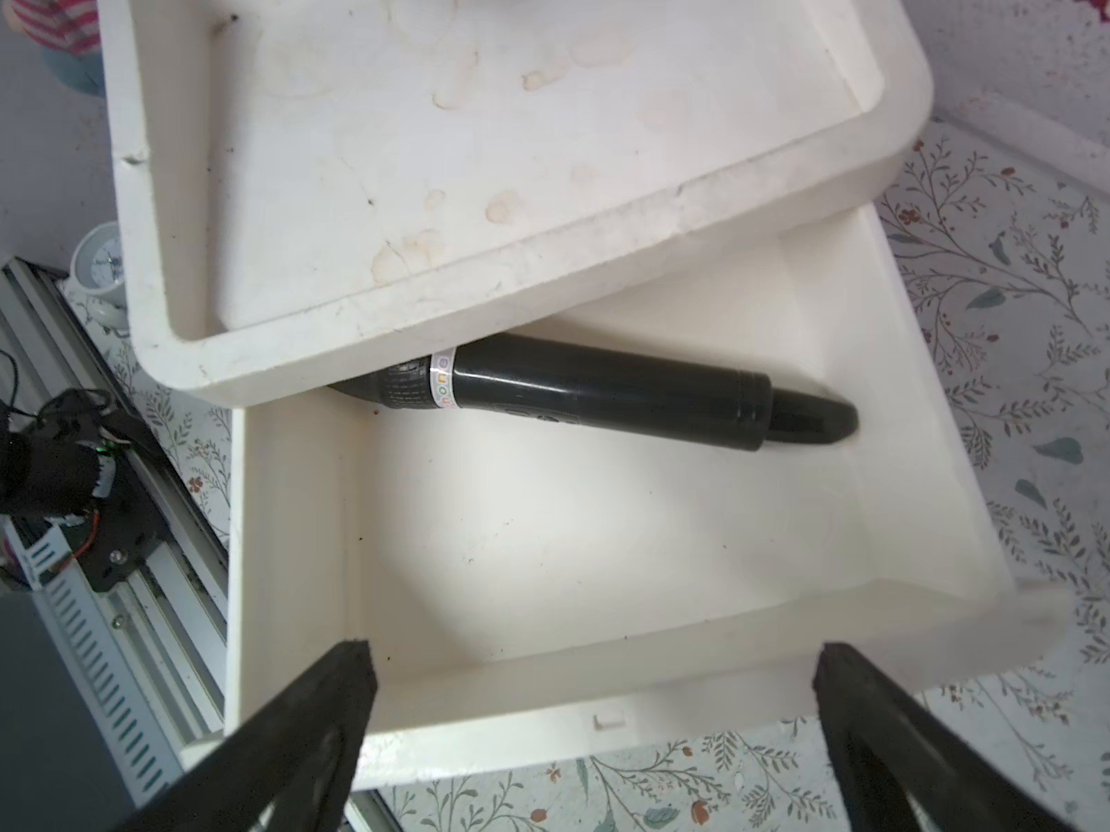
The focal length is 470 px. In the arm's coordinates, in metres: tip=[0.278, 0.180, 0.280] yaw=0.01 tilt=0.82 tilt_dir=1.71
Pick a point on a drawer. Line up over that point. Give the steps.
Drawer: pixel (655, 678)
Where the gripper would land: (630, 629)
Error right in the image ≈ 0.011 m
Error up in the image ≈ -0.009 m
Image right, in the arm's axes = (cos(yaw), sin(yaw)) = (cos(0.01), sin(0.01)) = (1.000, 0.010)
Image up, in the arm's axes = (-sin(yaw), cos(yaw)) = (-0.010, 1.000)
Move = error right * image right + error up * image up = 0.011 * (1.000, 0.010) + (-0.009) * (-0.010, 1.000) = (0.011, -0.009) m
New position = tip + move = (0.278, 0.180) + (0.011, -0.009) = (0.289, 0.171) m
Length of the move = sqrt(0.011^2 + (-0.009)^2) = 0.014 m
Already lined up (within 0.02 m)? 0.014 < 0.02, so yes
